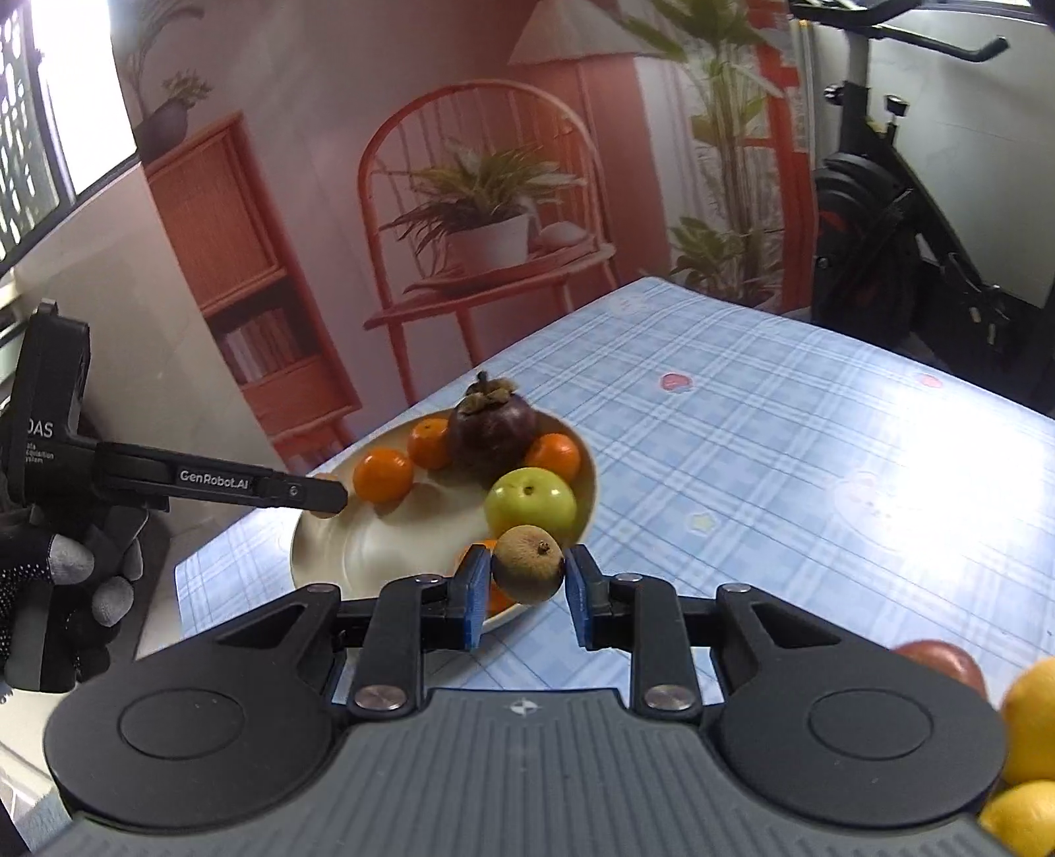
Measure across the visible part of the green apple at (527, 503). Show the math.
Real span ≈ 4.7 cm
Edges: (484, 500), (576, 508)
Span in pixels = √((576 - 484)² + (508 - 500)²) = 92 px
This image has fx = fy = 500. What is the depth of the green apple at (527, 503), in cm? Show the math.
Distance = focal length · real span / span in pixels = 500 · 4.7 / 92 = 25.5 cm
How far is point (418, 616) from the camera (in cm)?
8.2
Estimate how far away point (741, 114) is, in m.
0.726
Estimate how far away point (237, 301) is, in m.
0.705
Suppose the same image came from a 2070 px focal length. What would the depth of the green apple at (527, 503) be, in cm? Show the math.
Distance = focal length · real span / span in pixels = 2070 · 4.7 / 92 = 105.8 cm
